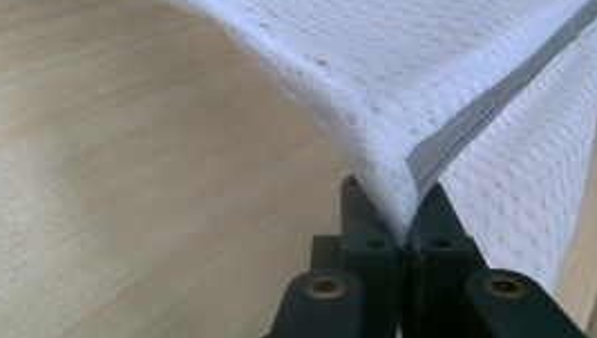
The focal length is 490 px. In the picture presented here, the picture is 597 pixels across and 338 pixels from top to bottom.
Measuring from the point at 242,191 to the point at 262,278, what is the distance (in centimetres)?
2.8

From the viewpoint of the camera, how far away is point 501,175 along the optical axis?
170 mm

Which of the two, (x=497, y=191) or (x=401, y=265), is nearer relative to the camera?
(x=401, y=265)

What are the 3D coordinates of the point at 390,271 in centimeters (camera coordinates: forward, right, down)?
(7.8, 1.5, 1.7)

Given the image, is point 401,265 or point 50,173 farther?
point 50,173

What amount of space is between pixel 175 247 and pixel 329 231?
0.179ft

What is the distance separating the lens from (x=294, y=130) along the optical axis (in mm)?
175

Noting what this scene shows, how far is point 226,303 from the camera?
0.455 feet

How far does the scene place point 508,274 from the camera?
72mm

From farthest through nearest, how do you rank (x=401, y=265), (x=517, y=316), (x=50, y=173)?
(x=50, y=173) > (x=401, y=265) > (x=517, y=316)

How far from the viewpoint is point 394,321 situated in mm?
78

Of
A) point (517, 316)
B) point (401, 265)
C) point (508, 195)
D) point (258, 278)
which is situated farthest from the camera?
point (508, 195)

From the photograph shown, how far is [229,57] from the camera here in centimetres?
17.2

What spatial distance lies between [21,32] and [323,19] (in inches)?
3.70

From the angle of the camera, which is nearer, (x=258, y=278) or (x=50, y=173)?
(x=50, y=173)

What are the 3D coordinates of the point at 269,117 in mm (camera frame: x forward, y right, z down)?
(172, -10, -18)

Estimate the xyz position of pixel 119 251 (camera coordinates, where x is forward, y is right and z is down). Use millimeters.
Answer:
(128, -45, 21)

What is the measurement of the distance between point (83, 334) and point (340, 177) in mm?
98

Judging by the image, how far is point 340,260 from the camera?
0.082 metres

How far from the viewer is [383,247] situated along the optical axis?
8.0cm

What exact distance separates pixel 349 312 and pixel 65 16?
0.123 metres

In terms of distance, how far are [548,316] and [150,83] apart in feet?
0.415

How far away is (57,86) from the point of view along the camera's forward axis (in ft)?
0.442
